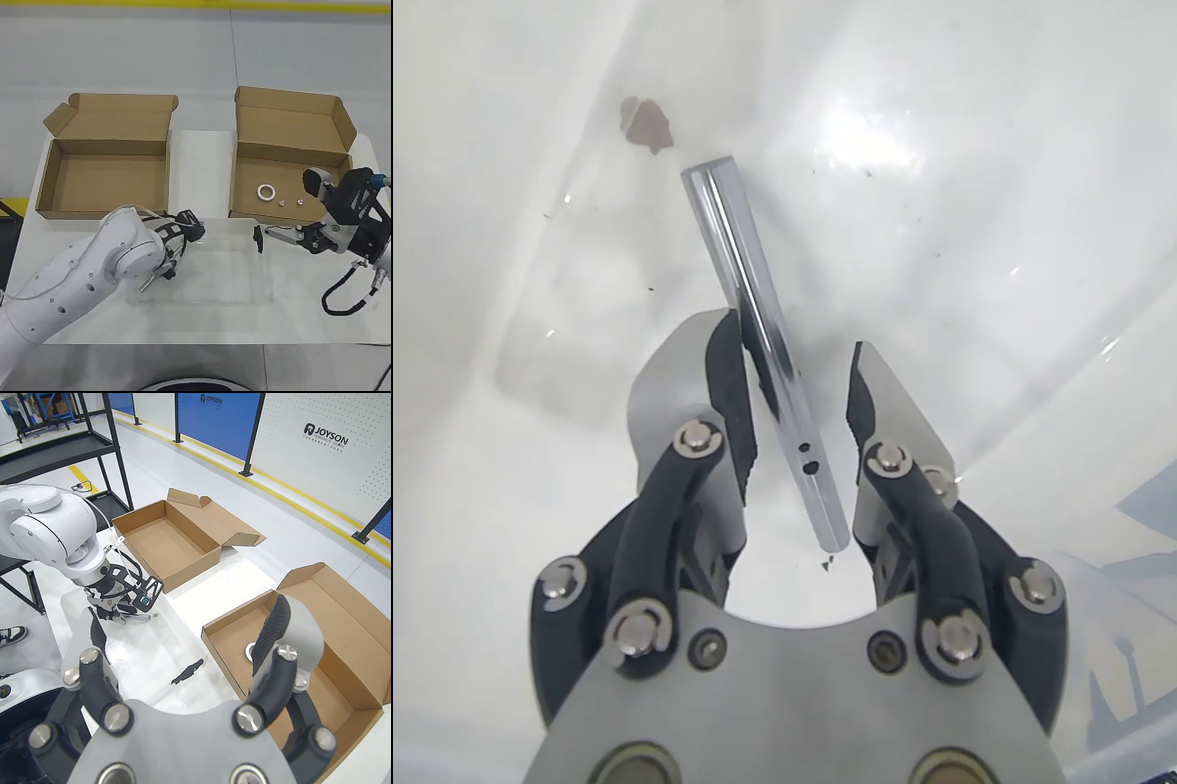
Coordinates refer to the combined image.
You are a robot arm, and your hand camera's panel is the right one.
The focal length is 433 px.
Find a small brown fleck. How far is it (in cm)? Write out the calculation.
Location: (647, 127)
Edge pixels: (624, 134), (664, 114)
Span in the image = √((664 - 624)² + (134 - 114)²) = 45 px
Actual span ≈ 1.1 cm
Depth = focal length · actual span / span in the image = 433 · 1.1 / 45 = 10.6 cm
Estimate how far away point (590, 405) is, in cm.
14.5
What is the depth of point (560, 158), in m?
0.11
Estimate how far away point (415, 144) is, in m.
0.10
